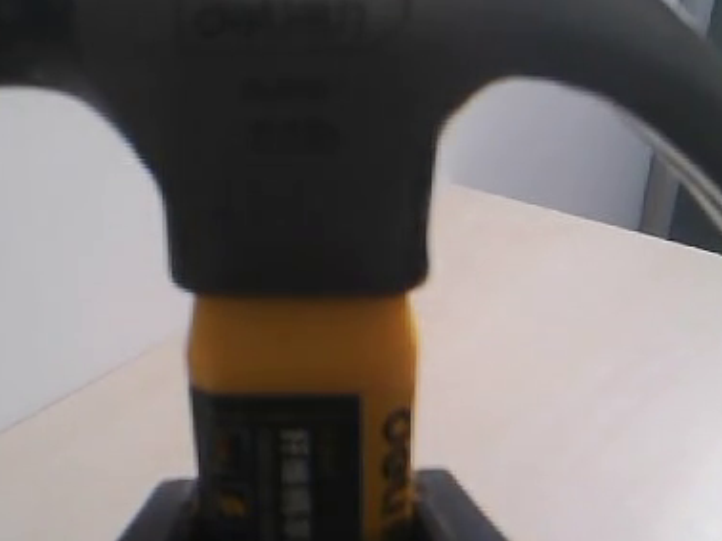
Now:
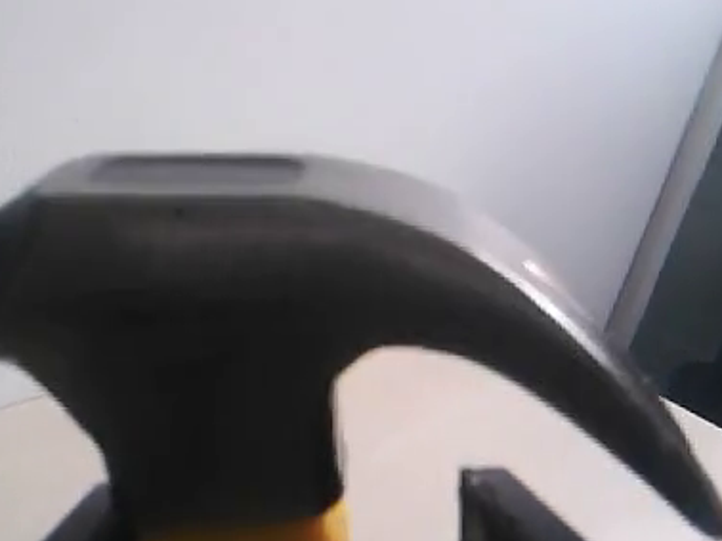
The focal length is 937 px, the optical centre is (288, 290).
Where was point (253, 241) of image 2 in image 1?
moved
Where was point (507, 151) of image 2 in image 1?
hidden
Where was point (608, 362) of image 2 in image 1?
moved
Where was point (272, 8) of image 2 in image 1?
out of view
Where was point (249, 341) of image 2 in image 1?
moved
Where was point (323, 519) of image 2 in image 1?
moved
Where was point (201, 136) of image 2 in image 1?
hidden
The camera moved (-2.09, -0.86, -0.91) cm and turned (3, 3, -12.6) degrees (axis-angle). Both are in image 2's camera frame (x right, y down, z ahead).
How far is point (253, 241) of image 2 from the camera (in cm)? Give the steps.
Match in image 1: it moved, so can't triangulate
Depth ≈ 7.9 cm
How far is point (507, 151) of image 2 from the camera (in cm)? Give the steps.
Match in image 1: hidden, so can't triangulate
Depth ≈ 92.8 cm
